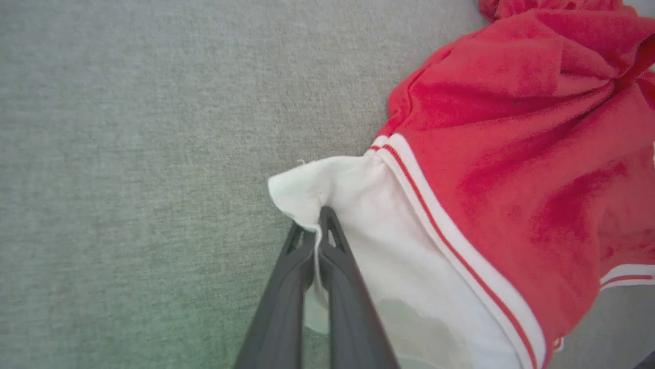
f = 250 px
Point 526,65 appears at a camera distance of 13 centimetres.
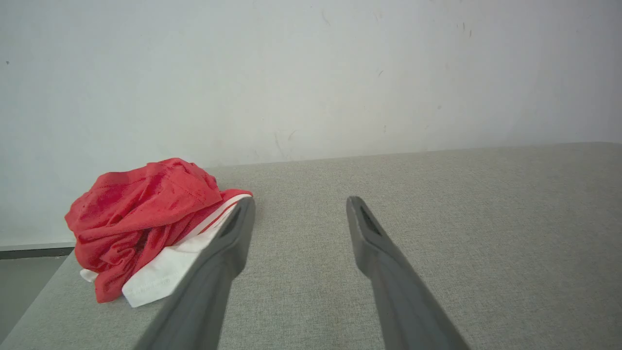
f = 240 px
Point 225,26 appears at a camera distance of 45 centimetres.
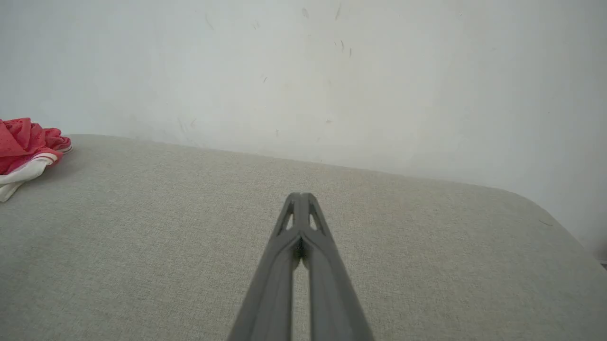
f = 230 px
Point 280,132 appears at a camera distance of 60 centimetres.
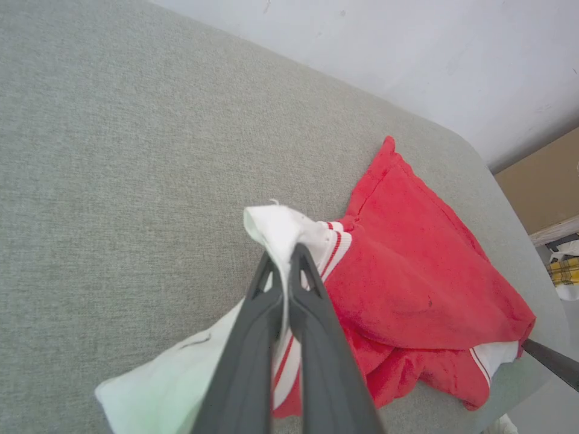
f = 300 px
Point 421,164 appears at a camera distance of 43 centimetres.
